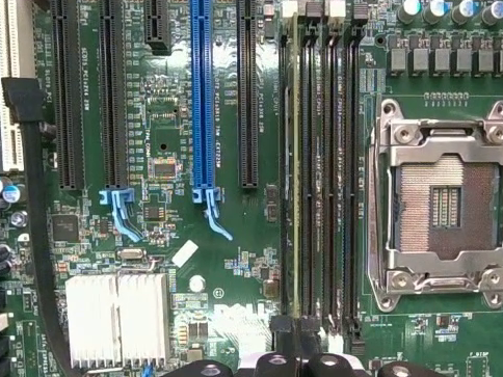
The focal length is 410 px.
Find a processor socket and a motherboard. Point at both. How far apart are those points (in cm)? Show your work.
Processor socket: pixel (444, 177), depth ≈ 19.7 cm
Motherboard: pixel (280, 134), depth ≈ 19.4 cm
Offset across the image ≈ 8.2 cm
Depth offset = 19.7 - 19.4 = 0.3 cm
Straight-line distance = sqrt(offset across the image^2 + depth offset^2) = sqrt(8.2^2 + 0.3^2) = 8.2 cm
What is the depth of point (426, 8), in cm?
19.0
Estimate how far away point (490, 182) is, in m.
0.198
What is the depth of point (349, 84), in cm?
19.1
